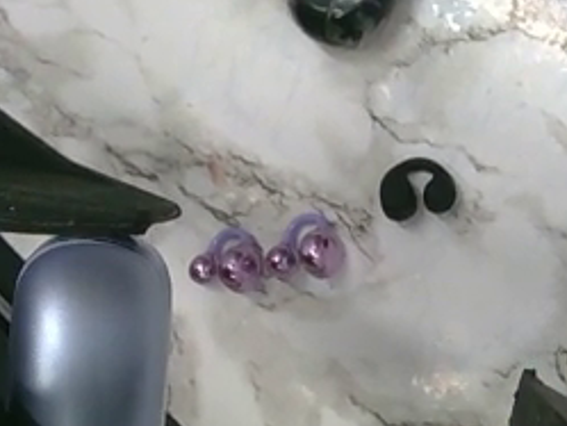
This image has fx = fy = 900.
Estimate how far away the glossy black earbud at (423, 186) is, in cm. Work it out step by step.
Real size: about 2.6 cm
Edge pixels: (381, 194), (453, 181)
Size in the image = sqrt((453 - 381)^2 + (194 - 181)^2) = 73 px
Distance = focal length * real size / size in the image = 900 * 2.6 / 73 = 32.1 cm
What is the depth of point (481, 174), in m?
0.316
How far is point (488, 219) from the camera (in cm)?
31.5
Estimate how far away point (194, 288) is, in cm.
36.7
